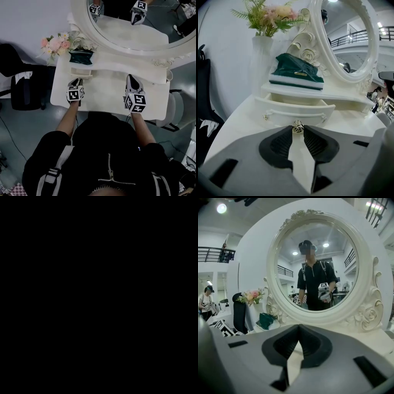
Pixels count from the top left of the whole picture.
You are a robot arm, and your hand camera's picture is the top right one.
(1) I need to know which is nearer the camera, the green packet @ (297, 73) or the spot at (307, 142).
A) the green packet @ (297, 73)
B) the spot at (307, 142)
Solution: B)
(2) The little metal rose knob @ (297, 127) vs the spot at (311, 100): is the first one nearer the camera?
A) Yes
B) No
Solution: A)
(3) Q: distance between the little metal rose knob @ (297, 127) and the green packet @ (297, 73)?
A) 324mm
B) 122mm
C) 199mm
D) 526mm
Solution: B)
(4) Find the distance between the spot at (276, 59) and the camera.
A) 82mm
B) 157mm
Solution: B)
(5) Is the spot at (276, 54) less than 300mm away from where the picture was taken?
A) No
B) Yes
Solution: B)
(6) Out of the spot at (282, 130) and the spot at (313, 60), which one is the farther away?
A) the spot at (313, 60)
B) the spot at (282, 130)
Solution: A)
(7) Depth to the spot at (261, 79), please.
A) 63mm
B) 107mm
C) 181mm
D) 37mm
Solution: C)
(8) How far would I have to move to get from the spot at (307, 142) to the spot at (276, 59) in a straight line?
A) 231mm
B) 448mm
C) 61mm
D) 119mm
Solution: A)
